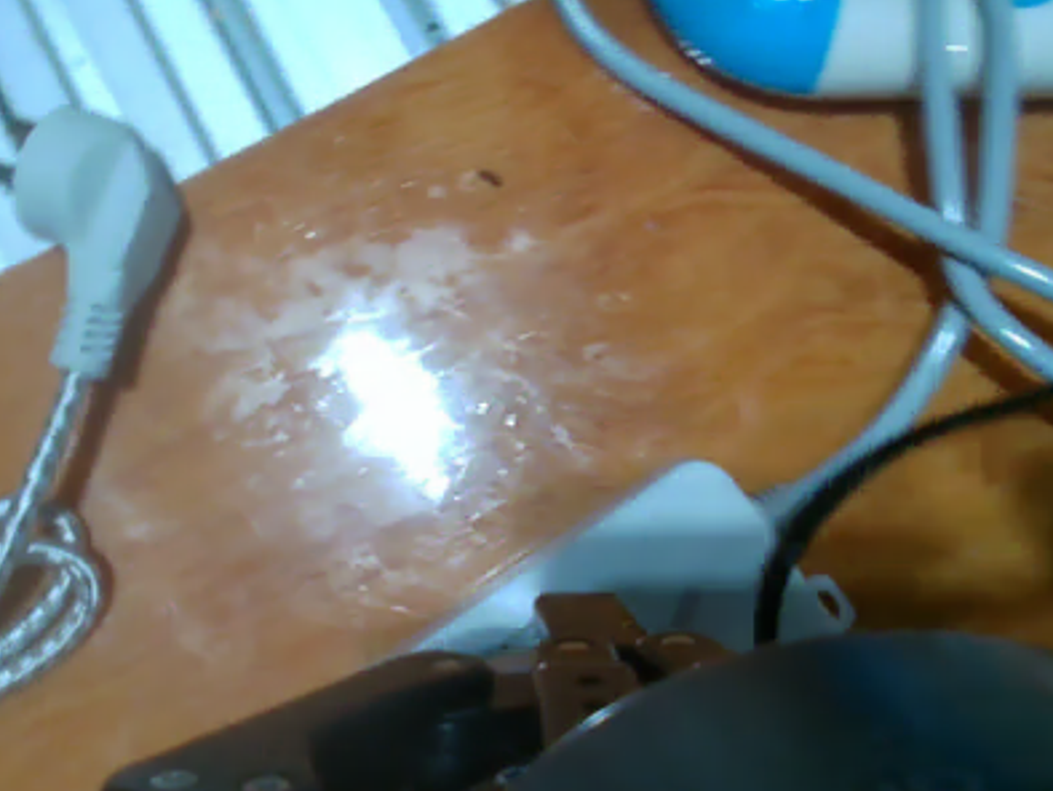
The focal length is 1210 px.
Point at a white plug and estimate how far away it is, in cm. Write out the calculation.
Pixel: (97, 220)
Edges: (76, 111), (125, 321)
Size in the image = √((125 - 76)² + (321 - 111)²) = 216 px
Real size ≈ 5.4 cm
Depth = focal length × real size / size in the image = 1210 × 5.4 / 216 = 30.2 cm
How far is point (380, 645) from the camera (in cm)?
30.9
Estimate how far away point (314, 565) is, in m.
0.313
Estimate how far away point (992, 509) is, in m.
0.302
